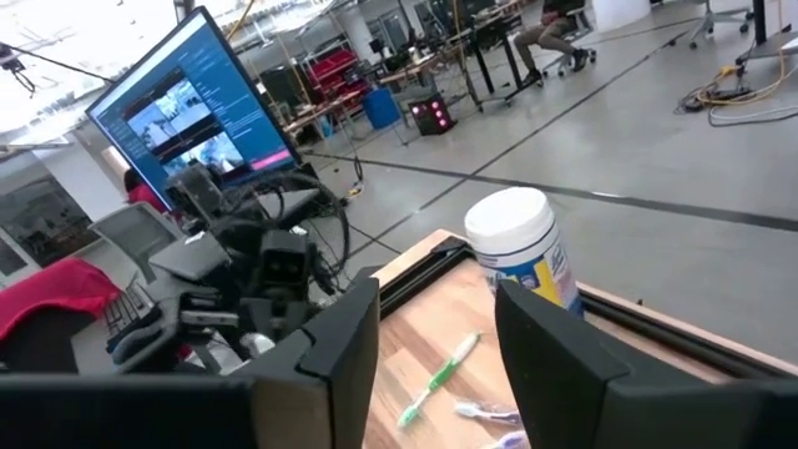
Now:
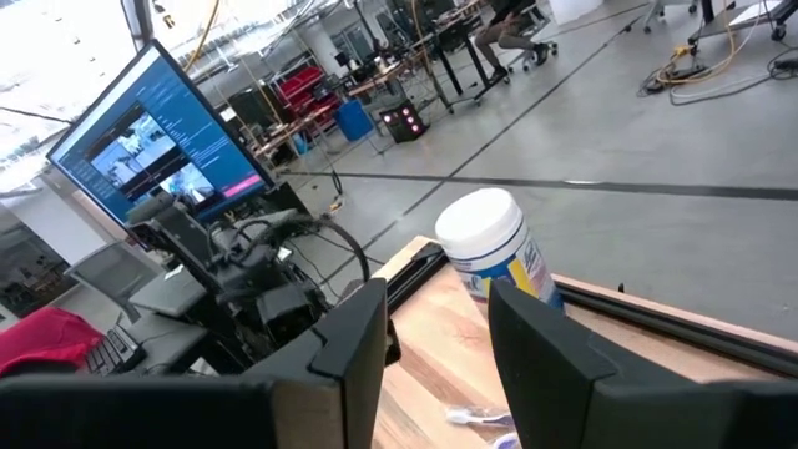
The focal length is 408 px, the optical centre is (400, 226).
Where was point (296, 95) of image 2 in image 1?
[326, 77]
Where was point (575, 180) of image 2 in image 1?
[602, 192]
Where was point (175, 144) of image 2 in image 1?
[210, 112]
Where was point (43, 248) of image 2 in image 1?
[67, 202]
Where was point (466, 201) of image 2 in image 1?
[499, 197]
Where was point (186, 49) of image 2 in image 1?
[225, 20]
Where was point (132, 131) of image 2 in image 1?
[170, 95]
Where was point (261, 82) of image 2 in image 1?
[293, 61]
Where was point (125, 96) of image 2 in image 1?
[167, 60]
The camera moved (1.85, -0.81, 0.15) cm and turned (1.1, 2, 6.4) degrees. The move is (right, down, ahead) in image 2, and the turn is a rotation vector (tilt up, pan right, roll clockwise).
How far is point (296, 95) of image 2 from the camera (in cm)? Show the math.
In image 1: (326, 77)
Lens distortion: small
With the camera's turn undone = (326, 77) rotated by (-1.1, -2, -6.4) degrees = (296, 95)
Parallax in x = 296 - 296 = 0 px, too small to triangulate
Estimated depth ≈ 576.8 cm
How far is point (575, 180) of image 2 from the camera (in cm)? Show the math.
In image 1: (602, 192)
Lens distortion: small
With the camera's turn undone = (602, 192) rotated by (-1.1, -2, -6.4) degrees = (580, 179)
Parallax in x = 580 - 575 = 5 px, too small to triangulate
Estimated depth ≈ 257.6 cm
